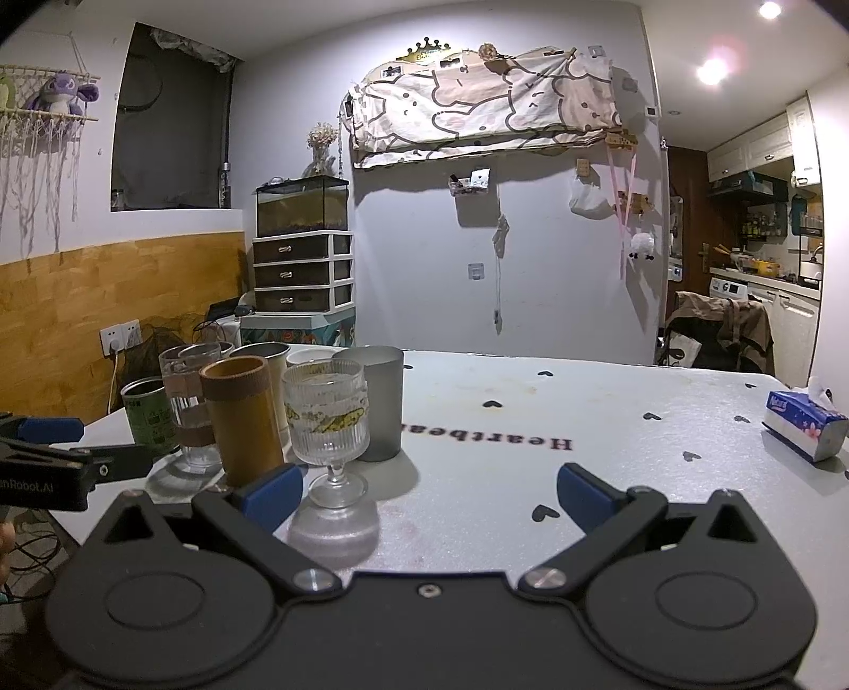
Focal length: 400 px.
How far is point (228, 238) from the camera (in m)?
1.464
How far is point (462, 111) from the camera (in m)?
1.150
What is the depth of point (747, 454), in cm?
36.7
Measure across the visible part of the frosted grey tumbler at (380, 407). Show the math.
Actual size ≈ 12.6 cm
Edge pixels: (366, 346), (393, 457)
Apparent size = √((393 - 366)² + (457 - 346)²) = 114 px
